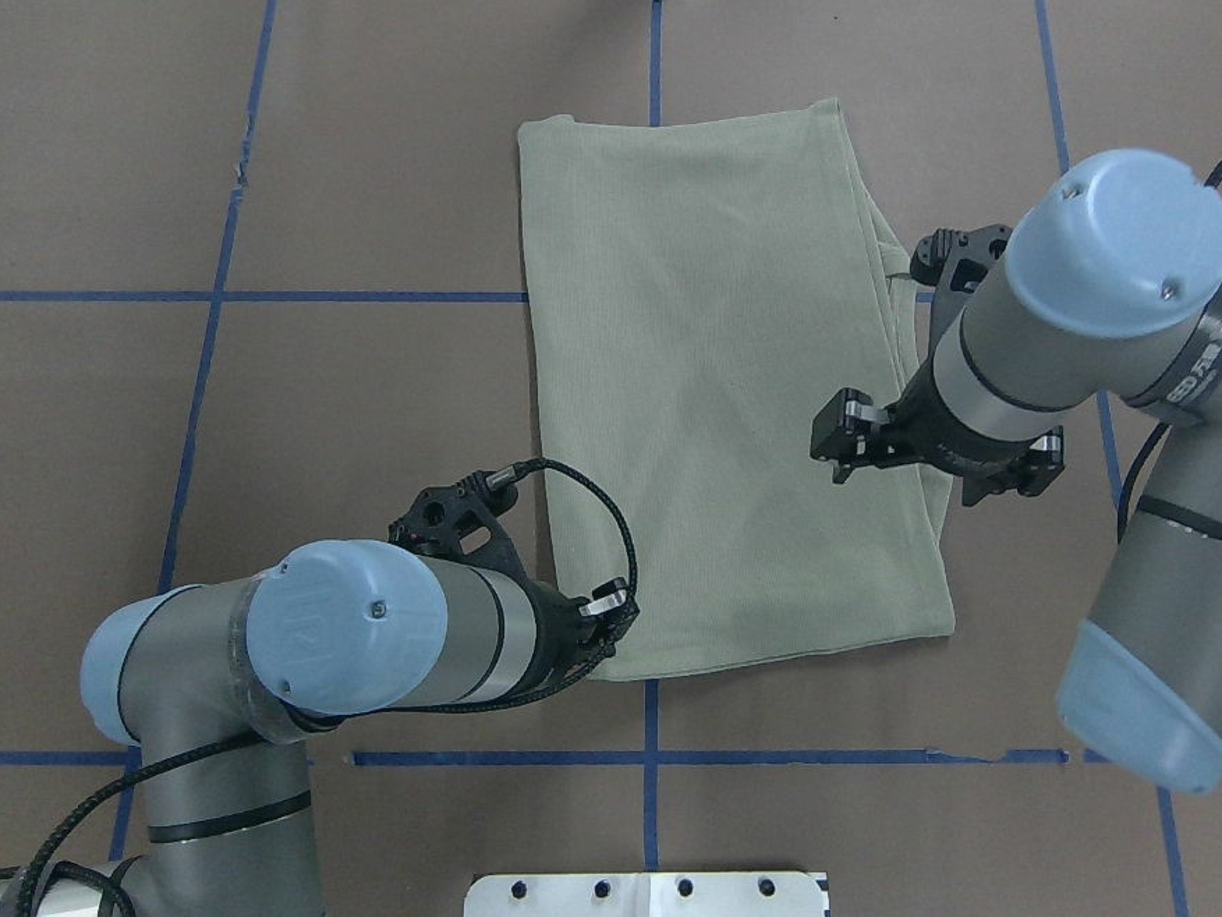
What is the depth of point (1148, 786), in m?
0.756
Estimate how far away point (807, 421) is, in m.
0.854
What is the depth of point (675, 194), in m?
0.931
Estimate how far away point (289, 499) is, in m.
0.826
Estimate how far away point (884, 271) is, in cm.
90.0
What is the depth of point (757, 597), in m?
0.785
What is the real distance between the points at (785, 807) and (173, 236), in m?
0.749
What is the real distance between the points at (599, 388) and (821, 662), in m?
0.296
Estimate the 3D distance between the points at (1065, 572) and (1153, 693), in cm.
42.8
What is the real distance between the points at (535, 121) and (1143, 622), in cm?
73.2
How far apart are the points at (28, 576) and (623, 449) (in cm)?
49.6
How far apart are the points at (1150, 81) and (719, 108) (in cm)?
43.9
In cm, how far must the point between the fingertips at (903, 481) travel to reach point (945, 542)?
16.4
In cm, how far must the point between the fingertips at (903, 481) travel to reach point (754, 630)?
18.7
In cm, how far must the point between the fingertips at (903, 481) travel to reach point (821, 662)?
19.0
